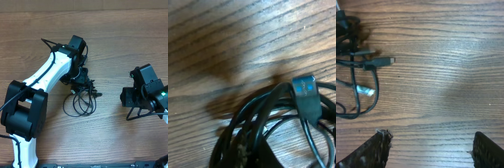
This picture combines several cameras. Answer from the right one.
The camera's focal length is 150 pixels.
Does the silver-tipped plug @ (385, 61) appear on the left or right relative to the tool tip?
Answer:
left
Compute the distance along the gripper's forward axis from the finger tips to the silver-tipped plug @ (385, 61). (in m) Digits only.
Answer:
0.152
